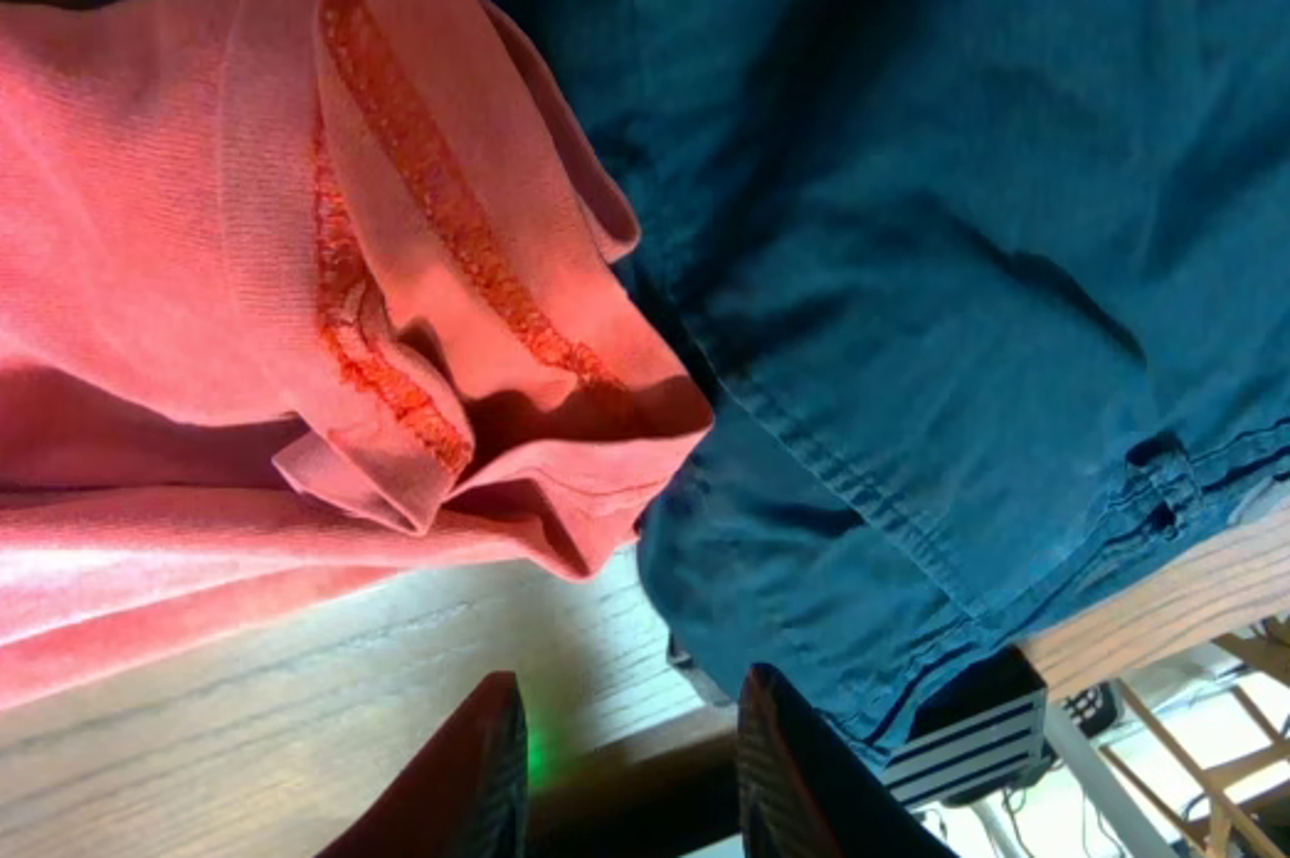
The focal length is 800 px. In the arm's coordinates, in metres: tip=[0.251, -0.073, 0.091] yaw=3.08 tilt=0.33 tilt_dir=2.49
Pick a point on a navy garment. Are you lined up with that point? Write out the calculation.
Navy garment: pixel (1005, 294)
Where the gripper would land: (533, 439)
Error right in the image ≈ 0.087 m
Error up in the image ≈ 0.021 m
Image right, in the arm's axes = (cos(yaw), sin(yaw)) = (cos(3.08), sin(3.08)) = (-0.998, 0.062)
Image up, in the arm's axes = (-sin(yaw), cos(yaw)) = (-0.062, -0.998)
Move = error right × image right + error up × image up = 0.087 × (-0.998, 0.062) + 0.021 × (-0.062, -0.998) = (-0.088, -0.016) m
Target = tip + move = (0.251, -0.073) + (-0.088, -0.016) = (0.163, -0.089) m
Length of the move = √((-0.088)² + (-0.016)²) = 0.089 m
Lined up (within 0.02 m)? 0.089 ≥ 0.02, so no
